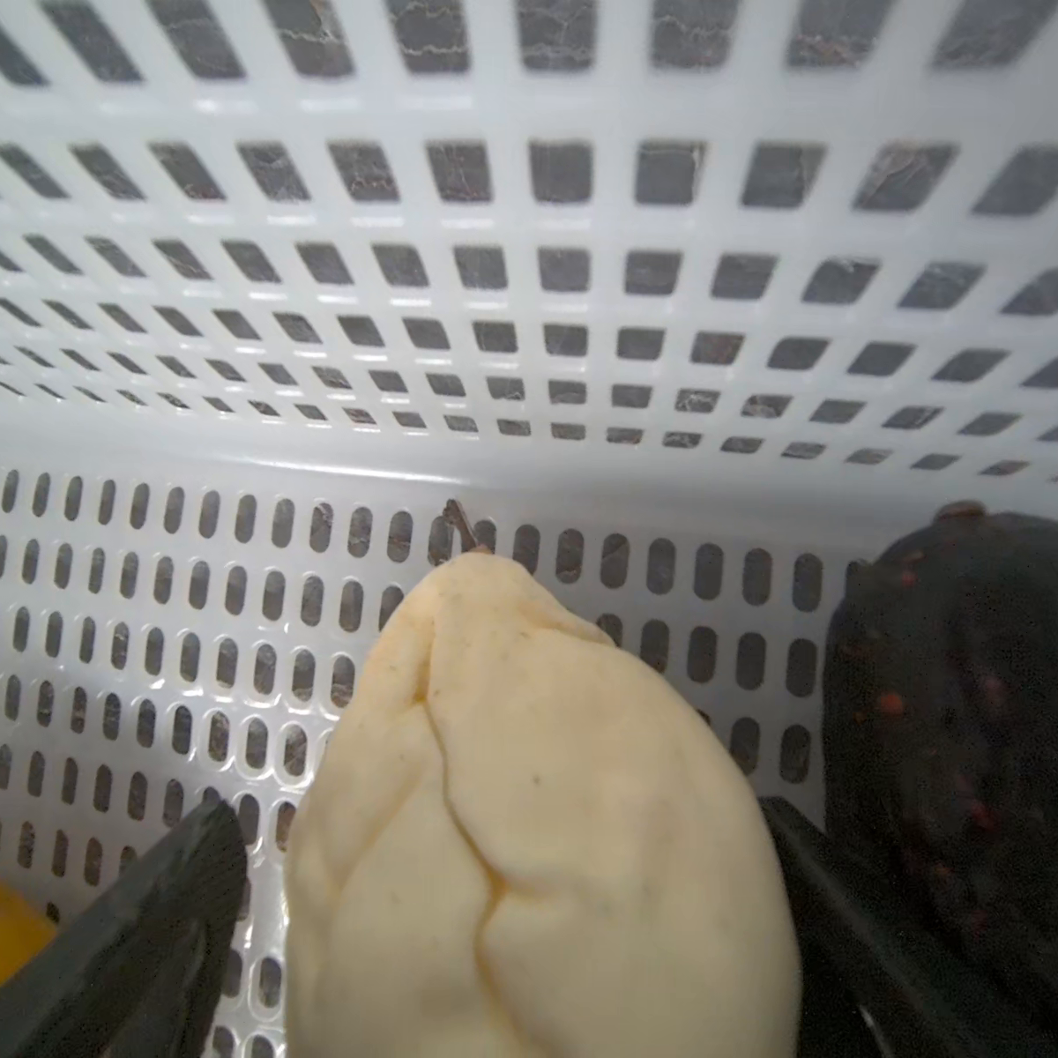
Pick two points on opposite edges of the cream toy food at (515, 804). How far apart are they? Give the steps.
Actual size ≈ 6.1 cm
Endpoints: (299, 804), (758, 804)
Size in pixels = 758 − 299 = 459 px
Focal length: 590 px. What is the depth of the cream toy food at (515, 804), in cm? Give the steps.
Distance from the camera = focal length × actual size ÷ size in pixels = 590 × 6.1 ÷ 459 = 7.8 cm
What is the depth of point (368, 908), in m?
0.068
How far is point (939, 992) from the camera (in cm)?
6.3
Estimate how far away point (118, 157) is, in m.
0.066
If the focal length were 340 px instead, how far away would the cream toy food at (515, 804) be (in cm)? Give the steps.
Distance from the camera = focal length × actual size ÷ size in pixels = 340 × 6.1 ÷ 459 = 4.5 cm
